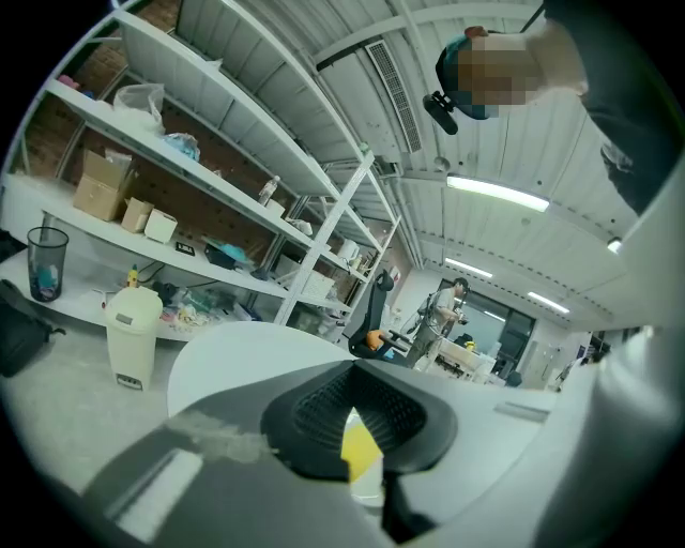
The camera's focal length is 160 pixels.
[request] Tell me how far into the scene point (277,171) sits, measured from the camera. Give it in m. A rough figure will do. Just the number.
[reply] 1.1
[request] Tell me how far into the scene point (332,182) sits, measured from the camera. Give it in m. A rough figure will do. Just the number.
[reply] 1.7
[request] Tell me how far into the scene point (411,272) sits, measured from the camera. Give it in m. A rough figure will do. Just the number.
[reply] 4.9
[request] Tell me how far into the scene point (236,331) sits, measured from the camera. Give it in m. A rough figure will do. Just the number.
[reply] 0.3
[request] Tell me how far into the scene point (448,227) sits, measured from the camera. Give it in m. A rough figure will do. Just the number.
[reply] 2.8
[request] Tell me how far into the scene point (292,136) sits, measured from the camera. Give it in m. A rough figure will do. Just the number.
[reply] 1.1
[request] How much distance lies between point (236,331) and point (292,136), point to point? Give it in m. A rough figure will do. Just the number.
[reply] 1.6
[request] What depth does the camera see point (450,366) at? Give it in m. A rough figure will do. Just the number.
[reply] 3.3
